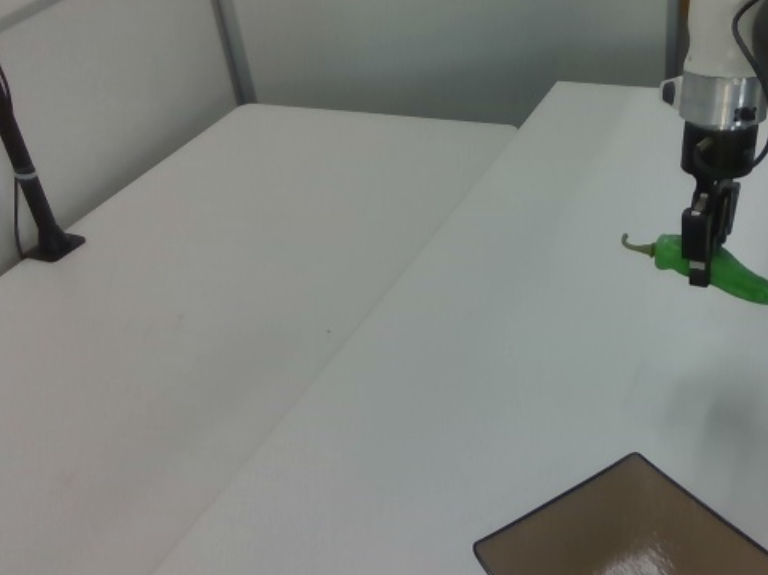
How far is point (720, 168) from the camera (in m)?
0.989
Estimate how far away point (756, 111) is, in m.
0.964
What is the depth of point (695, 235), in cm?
100.7
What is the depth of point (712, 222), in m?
1.031
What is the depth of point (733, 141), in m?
0.977
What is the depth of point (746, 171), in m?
1.000
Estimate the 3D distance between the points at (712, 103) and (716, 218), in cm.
12.6
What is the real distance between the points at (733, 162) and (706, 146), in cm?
3.2
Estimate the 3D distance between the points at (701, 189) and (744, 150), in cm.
5.7
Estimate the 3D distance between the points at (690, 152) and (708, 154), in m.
0.021
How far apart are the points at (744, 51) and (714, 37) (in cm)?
3.2
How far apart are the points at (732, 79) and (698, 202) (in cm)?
12.7
